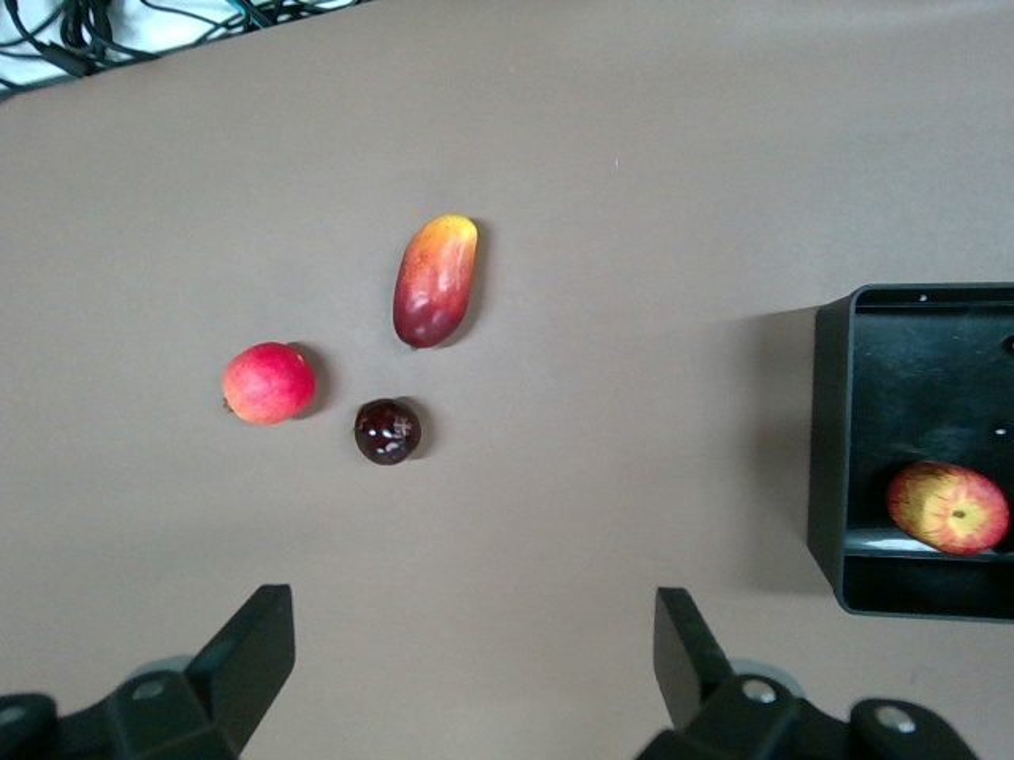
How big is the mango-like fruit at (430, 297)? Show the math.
Physical span: about 11.7 cm
Edge pixels: (421, 347), (447, 215)
Span in pixels = sqrt((447 - 421)^2 + (347 - 215)^2) = 135 px
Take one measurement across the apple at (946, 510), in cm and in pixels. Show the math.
Physical span: about 6.6 cm
Edge pixels: (930, 545), (966, 468)
Span in pixels = sqrt((966 - 930)^2 + (545 - 468)^2) = 85 px
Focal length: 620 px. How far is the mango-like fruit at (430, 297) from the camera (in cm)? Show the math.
Depth = focal length * physical span / span in pixels = 620 * 11.7 / 135 = 53.7 cm
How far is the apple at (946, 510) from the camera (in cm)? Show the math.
Depth = focal length * physical span / span in pixels = 620 * 6.6 / 85 = 48.1 cm
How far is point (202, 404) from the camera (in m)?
0.630
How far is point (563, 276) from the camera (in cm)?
56.0
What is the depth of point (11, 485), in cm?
67.4
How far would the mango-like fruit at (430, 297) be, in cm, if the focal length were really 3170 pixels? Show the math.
Depth = focal length * physical span / span in pixels = 3170 * 11.7 / 135 = 274.7 cm
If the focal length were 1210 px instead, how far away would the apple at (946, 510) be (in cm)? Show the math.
Depth = focal length * physical span / span in pixels = 1210 * 6.6 / 85 = 94.0 cm
